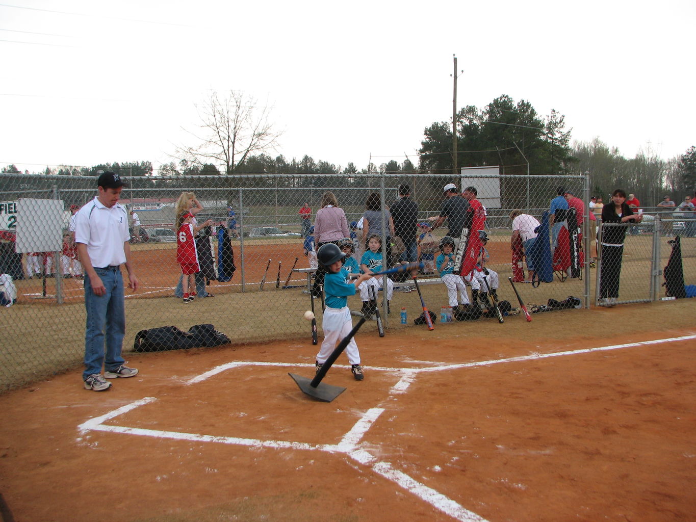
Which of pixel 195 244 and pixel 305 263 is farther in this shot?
pixel 305 263

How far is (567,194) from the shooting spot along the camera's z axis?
11523 millimetres

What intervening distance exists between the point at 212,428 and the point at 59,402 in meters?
1.80

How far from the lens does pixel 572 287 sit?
11234mm

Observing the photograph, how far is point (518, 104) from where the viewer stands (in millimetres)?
48500

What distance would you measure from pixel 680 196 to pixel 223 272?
144ft

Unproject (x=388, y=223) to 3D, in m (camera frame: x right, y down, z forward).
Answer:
(0.77, -0.71, 9.49)

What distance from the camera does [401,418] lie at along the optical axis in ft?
13.8

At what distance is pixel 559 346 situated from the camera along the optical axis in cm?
650

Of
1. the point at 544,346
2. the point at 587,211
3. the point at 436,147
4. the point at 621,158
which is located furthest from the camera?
the point at 621,158

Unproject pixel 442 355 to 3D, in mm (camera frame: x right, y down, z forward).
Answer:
(1177, 1167, 6203)

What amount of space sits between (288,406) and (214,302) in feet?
20.6

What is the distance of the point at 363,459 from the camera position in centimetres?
347

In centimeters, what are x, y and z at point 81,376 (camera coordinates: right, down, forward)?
(-296, 129, 556)

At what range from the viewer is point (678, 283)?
9.69m

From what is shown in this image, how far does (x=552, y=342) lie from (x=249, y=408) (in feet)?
13.9

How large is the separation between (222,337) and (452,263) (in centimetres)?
393

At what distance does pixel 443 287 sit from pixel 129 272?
25.0ft

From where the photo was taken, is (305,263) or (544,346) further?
(305,263)

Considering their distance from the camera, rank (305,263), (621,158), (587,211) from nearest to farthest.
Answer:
(587,211), (305,263), (621,158)

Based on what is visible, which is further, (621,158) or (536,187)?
(621,158)

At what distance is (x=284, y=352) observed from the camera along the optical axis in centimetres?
652

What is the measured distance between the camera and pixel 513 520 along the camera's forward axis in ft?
9.01
